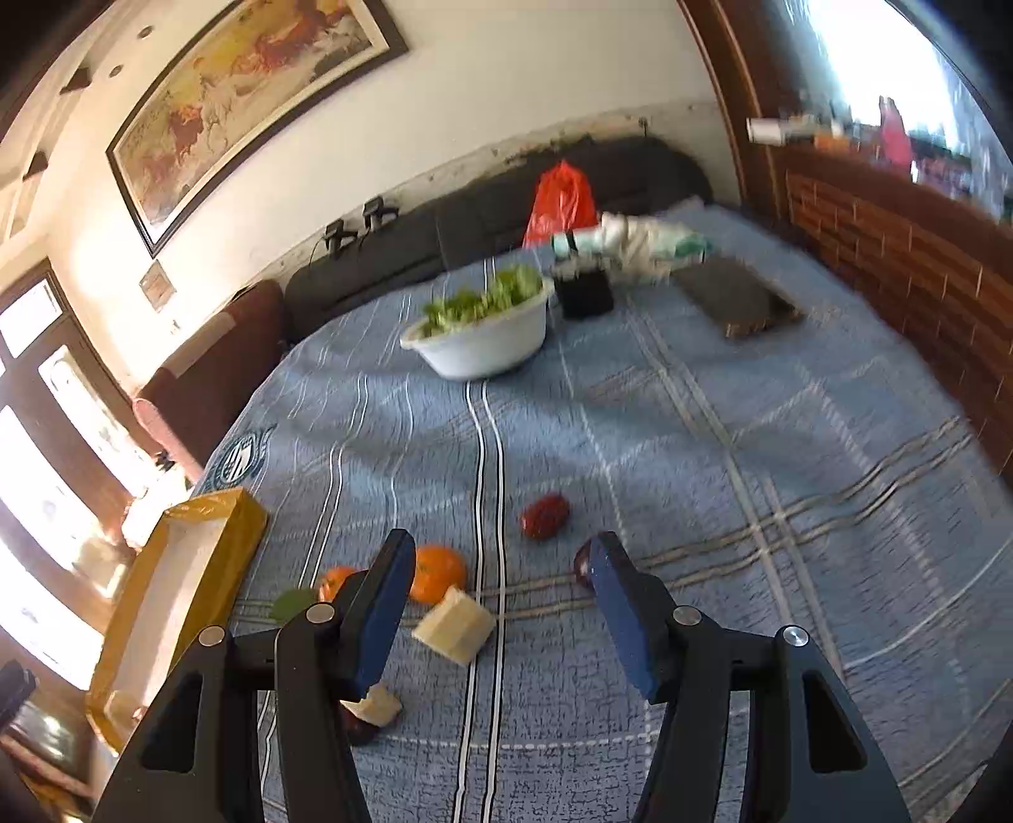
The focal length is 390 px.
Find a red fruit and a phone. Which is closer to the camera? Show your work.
Red fruit: pixel (543, 516), depth: about 21.5 cm
Phone: pixel (734, 298), depth: about 29.0 cm
Comparison: 21.5 < 29.0
Answer: red fruit
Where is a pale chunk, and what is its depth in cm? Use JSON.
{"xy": [454, 626], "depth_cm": 17.2}
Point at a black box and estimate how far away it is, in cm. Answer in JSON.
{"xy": [586, 291], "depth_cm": 35.8}
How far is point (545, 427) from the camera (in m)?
0.271
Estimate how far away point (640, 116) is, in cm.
110.3
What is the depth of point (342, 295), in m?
1.460
